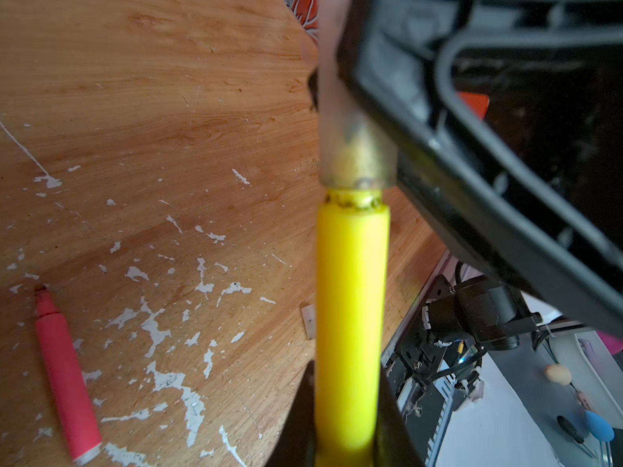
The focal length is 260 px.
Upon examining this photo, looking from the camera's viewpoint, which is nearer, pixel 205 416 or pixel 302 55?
pixel 205 416

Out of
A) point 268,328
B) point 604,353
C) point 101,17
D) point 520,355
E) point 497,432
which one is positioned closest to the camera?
point 268,328

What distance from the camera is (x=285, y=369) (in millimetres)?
288

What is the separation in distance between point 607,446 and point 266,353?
2.652ft

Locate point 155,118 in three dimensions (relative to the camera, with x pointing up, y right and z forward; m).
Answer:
(0.132, -0.188, 0.337)

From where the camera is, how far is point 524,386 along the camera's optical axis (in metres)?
0.479

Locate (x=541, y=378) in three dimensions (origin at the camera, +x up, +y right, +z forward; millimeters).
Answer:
(-288, 488, 518)

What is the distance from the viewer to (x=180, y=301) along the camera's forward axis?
0.883 feet

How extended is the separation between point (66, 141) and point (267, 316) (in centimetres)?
25.7

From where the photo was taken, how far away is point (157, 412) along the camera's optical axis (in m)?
0.229

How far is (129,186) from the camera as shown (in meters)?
0.291

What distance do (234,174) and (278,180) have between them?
0.202 ft

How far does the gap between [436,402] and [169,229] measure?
40.5 centimetres

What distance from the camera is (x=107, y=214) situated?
0.889 feet

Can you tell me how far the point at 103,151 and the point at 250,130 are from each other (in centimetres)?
17.9

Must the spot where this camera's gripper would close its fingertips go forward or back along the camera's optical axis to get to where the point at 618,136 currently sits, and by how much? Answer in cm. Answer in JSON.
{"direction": "back", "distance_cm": 4.8}

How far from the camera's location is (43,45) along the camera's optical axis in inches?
12.16

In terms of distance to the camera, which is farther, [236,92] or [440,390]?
[236,92]

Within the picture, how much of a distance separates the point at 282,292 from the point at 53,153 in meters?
0.254

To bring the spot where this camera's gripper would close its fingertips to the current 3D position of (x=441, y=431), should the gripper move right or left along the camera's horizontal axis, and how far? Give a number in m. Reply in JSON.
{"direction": "right", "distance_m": 0.169}

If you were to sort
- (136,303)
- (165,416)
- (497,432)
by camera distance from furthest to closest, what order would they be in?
(497,432) → (136,303) → (165,416)

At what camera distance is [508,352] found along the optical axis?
1.640ft

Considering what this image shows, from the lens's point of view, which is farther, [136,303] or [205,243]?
[205,243]

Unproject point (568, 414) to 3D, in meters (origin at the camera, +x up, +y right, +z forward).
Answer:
(-0.358, 0.544, 0.512)

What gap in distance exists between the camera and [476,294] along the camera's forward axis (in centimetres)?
32.3

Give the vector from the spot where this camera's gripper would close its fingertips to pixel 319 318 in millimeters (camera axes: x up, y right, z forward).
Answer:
(31, -7, -38)

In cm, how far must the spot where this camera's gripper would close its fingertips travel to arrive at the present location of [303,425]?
2.4
